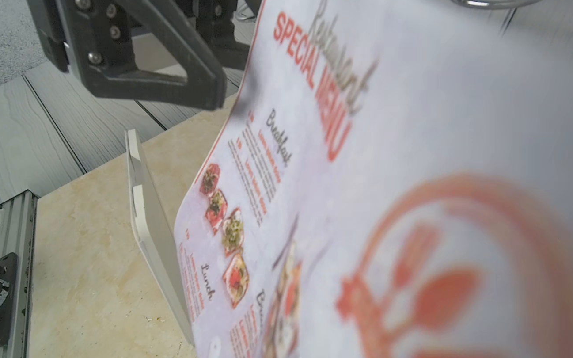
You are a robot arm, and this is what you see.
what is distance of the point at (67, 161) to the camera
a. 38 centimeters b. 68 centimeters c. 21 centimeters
b

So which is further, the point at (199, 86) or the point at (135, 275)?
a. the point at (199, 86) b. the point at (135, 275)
b

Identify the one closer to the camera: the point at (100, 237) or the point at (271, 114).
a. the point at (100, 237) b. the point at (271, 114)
b

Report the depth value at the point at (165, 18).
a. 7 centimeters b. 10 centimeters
b

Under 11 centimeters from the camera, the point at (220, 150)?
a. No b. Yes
a

